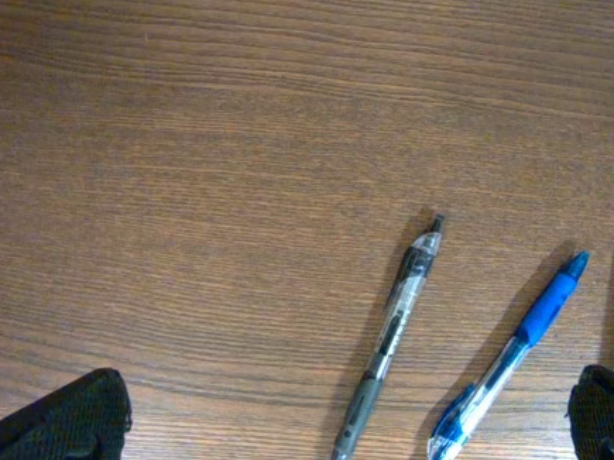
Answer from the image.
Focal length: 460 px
Depth reading at the blue pen at <511, 356> (m)? Round it.
0.22

For this image, determine the depth of the grey pen at <390, 333>. Measure in m. Round it.
0.23

What's the distance from my viewpoint to the spot at <271, 313> (m)? Round it.
0.24

